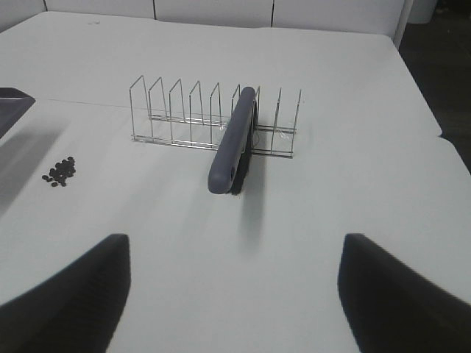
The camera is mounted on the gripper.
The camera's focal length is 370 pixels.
sideways offset of the brush handle located at (223, 170) from fingertips: left: 0.8 centimeters
remaining TCP advance to the brush handle located at (223, 170): 28.1 centimeters
